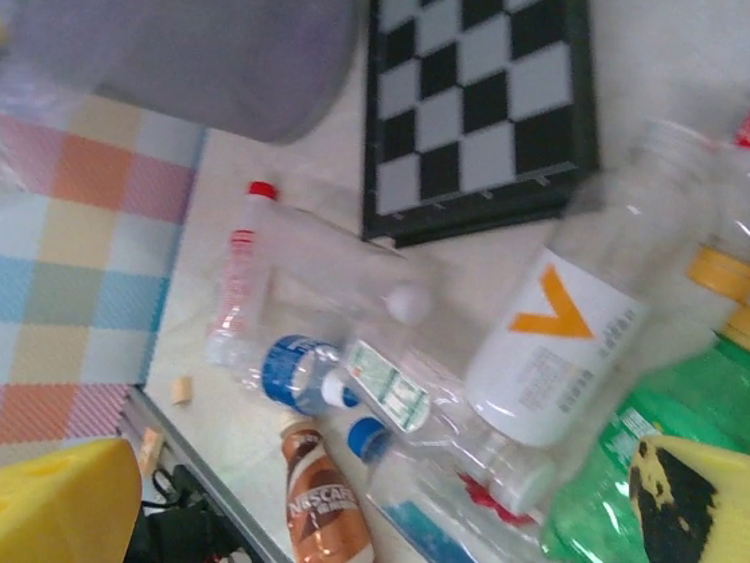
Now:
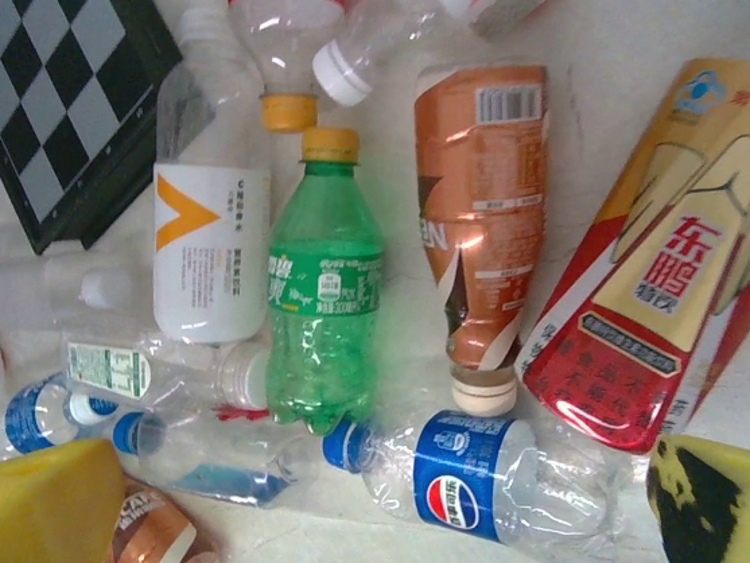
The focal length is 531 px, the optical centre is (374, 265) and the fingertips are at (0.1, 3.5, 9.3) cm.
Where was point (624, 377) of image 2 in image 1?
out of view
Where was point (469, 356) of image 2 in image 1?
out of view
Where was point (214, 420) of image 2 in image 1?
[462, 492]
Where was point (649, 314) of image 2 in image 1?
out of view
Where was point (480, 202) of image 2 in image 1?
out of view
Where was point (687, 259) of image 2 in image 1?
out of view
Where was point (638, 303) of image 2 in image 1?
out of view
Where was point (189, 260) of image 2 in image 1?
[539, 360]
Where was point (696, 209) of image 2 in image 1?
out of view
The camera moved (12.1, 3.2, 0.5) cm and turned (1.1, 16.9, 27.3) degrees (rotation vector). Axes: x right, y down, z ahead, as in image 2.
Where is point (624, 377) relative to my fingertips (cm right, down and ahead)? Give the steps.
Same point in image 1: out of view, so can't triangulate
Depth by eye ≈ 19.1 cm
Right of the camera = (x − centre x) × depth ÷ focal length = (624 − 374) × 19.1 ÷ 531 = 9.0 cm
Down from the camera = (y − centre y) × depth ÷ focal length = (377 − 265) × 19.1 ÷ 531 = 4.0 cm
Offset = (right, down, depth) − fingertips = (9.0, 4.0, 19.1) − (0.1, 3.5, 9.3) = (8.9, 0.5, 9.8) cm
Is that point where the fingertips would close? no
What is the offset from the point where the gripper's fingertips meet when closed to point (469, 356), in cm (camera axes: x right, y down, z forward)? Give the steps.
Same point in image 1: out of view, so can't triangulate
Depth by eye ≈ 24.9 cm
Right of the camera = (x − centre x) × depth ÷ focal length = (469 − 374) × 24.9 ÷ 531 = 4.5 cm
Down from the camera = (y − centre y) × depth ÷ focal length = (356 − 265) × 24.9 ÷ 531 = 4.3 cm
Offset = (right, down, depth) − fingertips = (4.5, 4.3, 24.9) − (0.1, 3.5, 9.3) = (4.4, 0.8, 15.6) cm
Is that point where the fingertips would close? no
